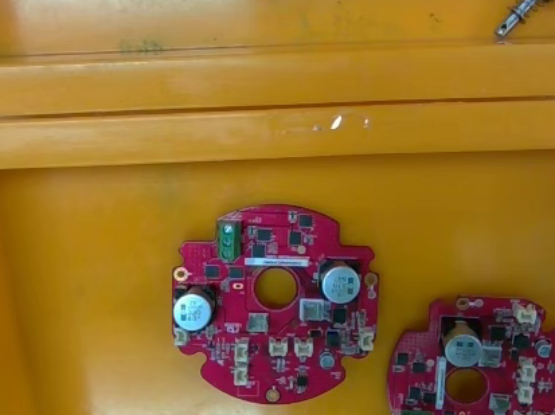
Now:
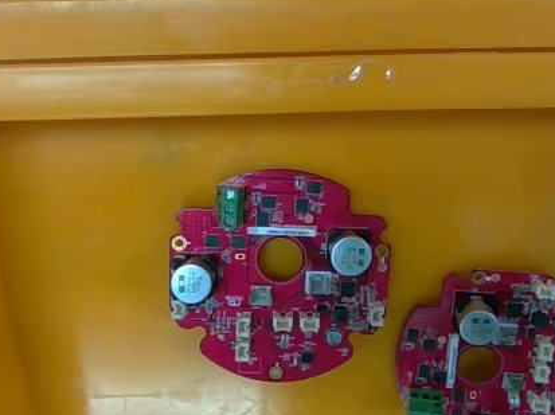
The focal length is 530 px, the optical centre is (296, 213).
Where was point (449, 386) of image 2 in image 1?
[439, 407]
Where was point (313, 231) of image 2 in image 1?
[306, 261]
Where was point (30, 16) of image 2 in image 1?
[48, 77]
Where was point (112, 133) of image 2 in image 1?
[118, 173]
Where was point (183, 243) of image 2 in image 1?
[184, 274]
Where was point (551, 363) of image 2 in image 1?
[534, 384]
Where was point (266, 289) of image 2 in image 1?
[263, 316]
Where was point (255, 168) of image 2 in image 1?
[252, 203]
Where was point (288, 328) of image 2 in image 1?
[283, 353]
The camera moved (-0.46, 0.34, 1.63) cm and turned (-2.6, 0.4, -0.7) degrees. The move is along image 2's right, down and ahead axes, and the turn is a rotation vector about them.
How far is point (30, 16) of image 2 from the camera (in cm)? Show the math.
Same point in image 1: (48, 77)
Lens distortion: small
Without the rotation = (48, 77) rotated by (2.6, -0.4, 0.7) degrees = (42, 47)
Parallax in y = 47 - 16 = 31 px
Pixels from centre = 47 - 213 = -166 px
Depth = (focal length × move down - pixels from centre × move ahead) / parallax = (530 × 0.34 - (-166) × 1.63) / 31 = (180.2 - (-270.58)) / 31 = 450.78 / 31 = 14.5 cm
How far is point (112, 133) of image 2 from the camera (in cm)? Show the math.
Same point in image 1: (118, 173)
Lens distortion: small
Without the rotation = (118, 173) rotated by (2.6, -0.4, 0.7) degrees = (114, 146)
Parallax in y = 146 - 133 = 13 px
Pixels from centre = 146 - 213 = -67 px
Depth = (focal length × move down - pixels from centre × move ahead) / parallax = (530 × 0.34 - (-67) × 1.63) / 13 = (180.2 - (-109.21)) / 13 = 289.41 / 13 = 22.3 cm
